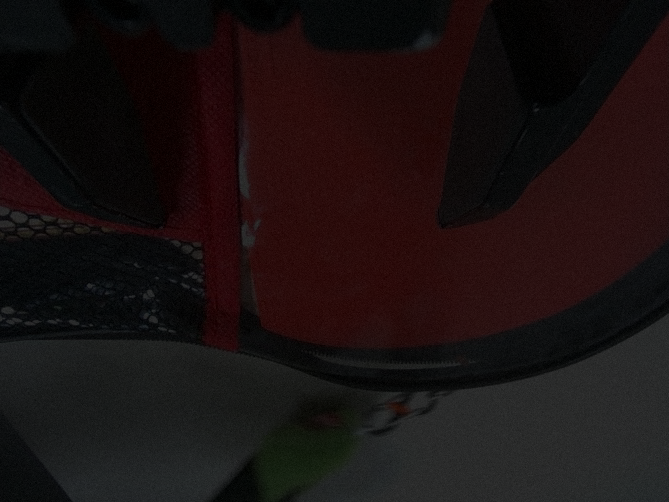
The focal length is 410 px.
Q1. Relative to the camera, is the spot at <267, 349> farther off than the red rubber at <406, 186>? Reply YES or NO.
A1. YES.

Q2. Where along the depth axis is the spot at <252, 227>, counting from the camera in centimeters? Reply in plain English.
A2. The camera is separated from the spot at <252, 227> by 11.3 cm.

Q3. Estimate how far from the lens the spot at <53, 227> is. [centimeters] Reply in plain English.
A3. Looking through the camera, the spot at <53, 227> is about 10.1 cm away.

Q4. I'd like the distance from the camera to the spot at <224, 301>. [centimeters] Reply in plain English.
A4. In this image, the depth of the spot at <224, 301> is roughly 11.9 cm.

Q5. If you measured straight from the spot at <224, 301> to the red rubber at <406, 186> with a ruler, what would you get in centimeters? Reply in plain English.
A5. Between the spot at <224, 301> and the red rubber at <406, 186>, the distance is 6.1 cm.

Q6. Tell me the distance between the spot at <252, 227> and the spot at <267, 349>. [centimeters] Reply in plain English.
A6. The spot at <252, 227> and the spot at <267, 349> sit about 4.4 cm from each other.

